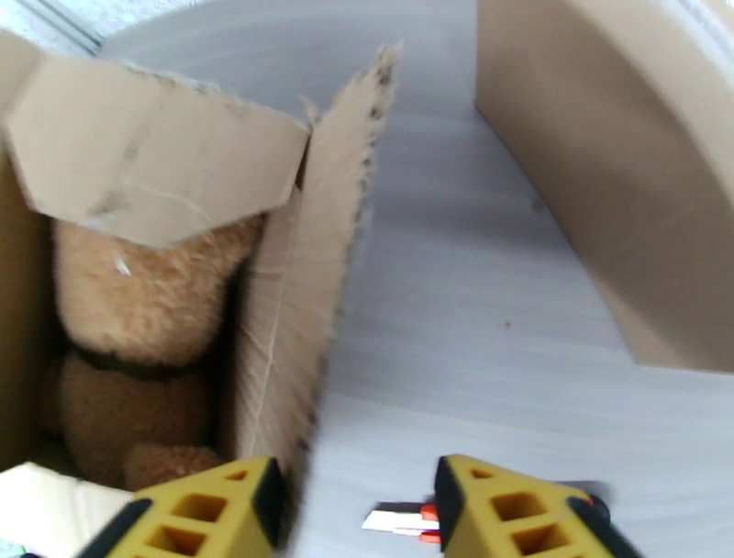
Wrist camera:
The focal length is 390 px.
Question: Range to the point at (647, 182)?
(a) 116mm
(b) 59mm
Answer: (a) 116mm

Question: Determine whether the point at (583, 490) is positioned farther from the camera than the point at (245, 96).
(a) No
(b) Yes
Answer: (a) No

Question: camera distance: the point at (361, 264) less than the point at (545, 50)?
(a) Yes
(b) No
Answer: (b) No

Question: How far does the point at (533, 228) lie from the point of view of this shot?
(a) 467mm
(b) 122mm
(c) 913mm
(d) 238mm
Answer: (d) 238mm

